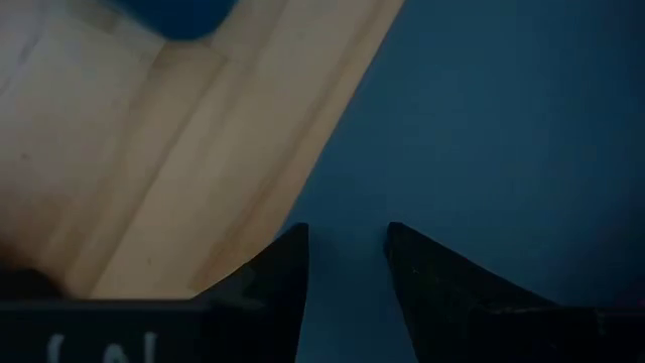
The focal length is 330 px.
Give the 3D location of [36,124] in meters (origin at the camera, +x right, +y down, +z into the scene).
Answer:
(-0.102, -0.021, 0.114)

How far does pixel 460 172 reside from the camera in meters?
0.108

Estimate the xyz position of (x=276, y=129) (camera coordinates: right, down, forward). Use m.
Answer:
(-0.016, -0.018, 0.109)

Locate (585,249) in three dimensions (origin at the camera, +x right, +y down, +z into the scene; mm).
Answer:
(86, 21, 107)

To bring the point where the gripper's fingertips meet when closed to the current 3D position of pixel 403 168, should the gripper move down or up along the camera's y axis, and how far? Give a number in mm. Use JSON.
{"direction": "up", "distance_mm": 24}

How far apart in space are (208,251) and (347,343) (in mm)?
55

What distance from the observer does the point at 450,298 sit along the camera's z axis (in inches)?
2.60

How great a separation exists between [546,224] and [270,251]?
91 mm

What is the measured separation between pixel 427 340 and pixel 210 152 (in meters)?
0.085

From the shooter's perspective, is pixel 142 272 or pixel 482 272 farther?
pixel 142 272

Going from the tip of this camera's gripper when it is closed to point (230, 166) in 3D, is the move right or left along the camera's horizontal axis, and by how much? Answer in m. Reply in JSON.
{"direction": "left", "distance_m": 0.042}

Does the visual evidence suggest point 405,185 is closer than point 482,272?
No

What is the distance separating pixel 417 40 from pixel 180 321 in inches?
4.27

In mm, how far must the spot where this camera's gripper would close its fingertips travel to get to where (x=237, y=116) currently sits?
58

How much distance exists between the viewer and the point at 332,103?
0.108m

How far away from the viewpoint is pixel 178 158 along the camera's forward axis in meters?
0.110

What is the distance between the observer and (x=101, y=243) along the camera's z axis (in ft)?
0.361

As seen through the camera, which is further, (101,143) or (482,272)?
(101,143)

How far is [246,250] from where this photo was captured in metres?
0.107

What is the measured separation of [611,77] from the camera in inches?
4.22

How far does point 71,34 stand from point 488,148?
15.2 cm

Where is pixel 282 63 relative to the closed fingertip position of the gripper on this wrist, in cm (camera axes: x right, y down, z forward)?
(-2.4, -6.0, 0.0)

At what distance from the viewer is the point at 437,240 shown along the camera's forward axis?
4.25 inches

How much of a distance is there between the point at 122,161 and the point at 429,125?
0.105 metres

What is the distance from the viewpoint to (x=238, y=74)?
111mm
